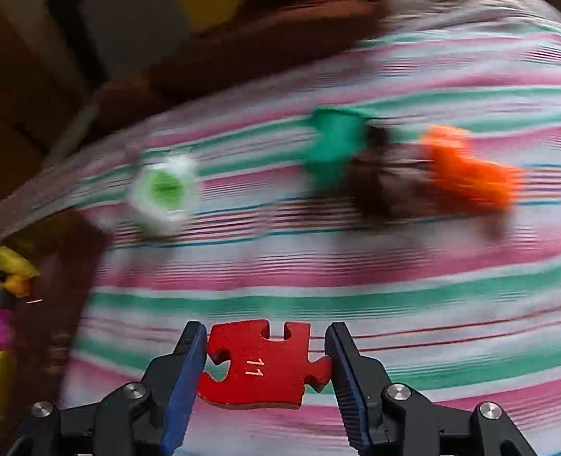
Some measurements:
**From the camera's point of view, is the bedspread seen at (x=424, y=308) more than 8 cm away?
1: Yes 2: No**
1: Yes

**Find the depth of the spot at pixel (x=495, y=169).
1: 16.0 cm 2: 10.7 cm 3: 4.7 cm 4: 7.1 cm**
1: 16.0 cm

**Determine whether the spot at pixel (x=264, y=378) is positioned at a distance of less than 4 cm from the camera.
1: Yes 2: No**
2: No

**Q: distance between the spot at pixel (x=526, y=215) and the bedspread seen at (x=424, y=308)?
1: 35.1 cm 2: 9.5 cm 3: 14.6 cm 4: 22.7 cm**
2: 9.5 cm

